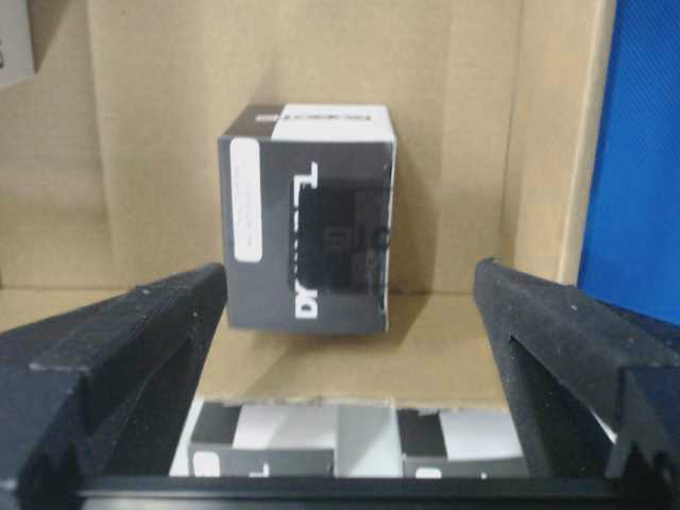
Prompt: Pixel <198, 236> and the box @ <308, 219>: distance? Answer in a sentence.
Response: I get 7.3 cm.

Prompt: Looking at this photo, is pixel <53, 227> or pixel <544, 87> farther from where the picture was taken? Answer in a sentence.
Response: Pixel <53, 227> is more distant.

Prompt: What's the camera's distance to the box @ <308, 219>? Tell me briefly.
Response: Maybe 18.7 cm.

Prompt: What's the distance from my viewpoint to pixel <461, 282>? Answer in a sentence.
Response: It's roughly 25.0 cm from the lens.

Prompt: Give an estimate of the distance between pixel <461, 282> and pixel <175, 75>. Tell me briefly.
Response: Close to 12.2 cm.

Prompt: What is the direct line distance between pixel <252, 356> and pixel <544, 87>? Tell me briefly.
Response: ~11.8 cm

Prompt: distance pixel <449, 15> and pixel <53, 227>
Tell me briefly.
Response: Roughly 15.5 cm in a straight line.

